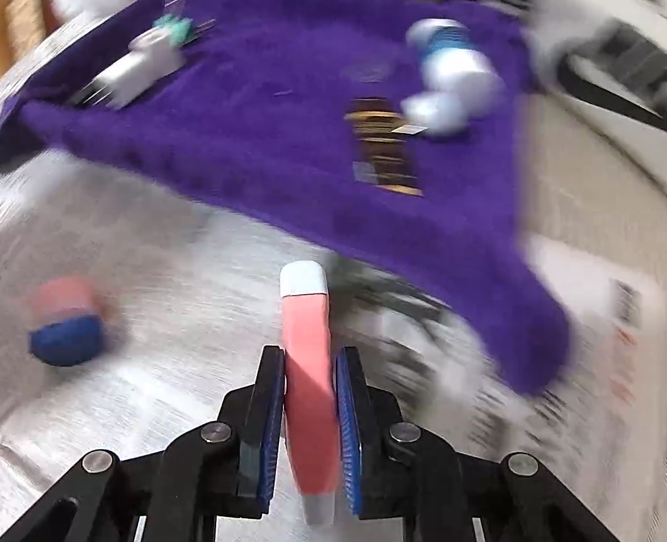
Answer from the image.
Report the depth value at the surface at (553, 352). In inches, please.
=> Roughly 4.9 in from the viewpoint.
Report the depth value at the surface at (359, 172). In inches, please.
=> Roughly 7.3 in from the viewpoint.
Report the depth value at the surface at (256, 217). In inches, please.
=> Roughly 6.8 in from the viewpoint.
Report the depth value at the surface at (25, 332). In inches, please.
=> Roughly 5.6 in from the viewpoint.
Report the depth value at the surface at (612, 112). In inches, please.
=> Roughly 7.7 in from the viewpoint.
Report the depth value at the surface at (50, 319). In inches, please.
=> Roughly 5.1 in from the viewpoint.
